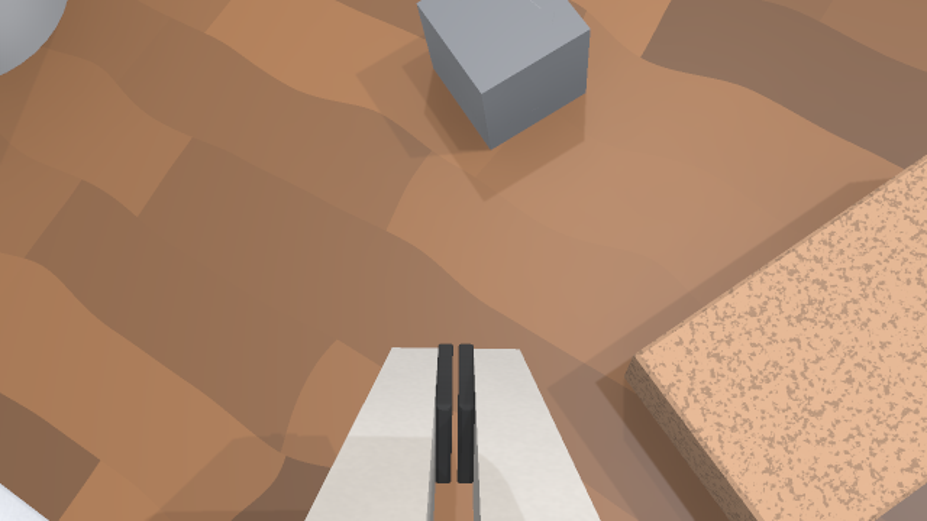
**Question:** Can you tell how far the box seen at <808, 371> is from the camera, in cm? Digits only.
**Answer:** 14.5

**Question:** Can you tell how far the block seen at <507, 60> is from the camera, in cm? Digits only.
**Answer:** 16.7

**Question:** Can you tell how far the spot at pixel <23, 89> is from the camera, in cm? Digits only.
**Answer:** 20.8

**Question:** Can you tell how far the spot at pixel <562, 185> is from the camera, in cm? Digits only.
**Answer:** 18.5

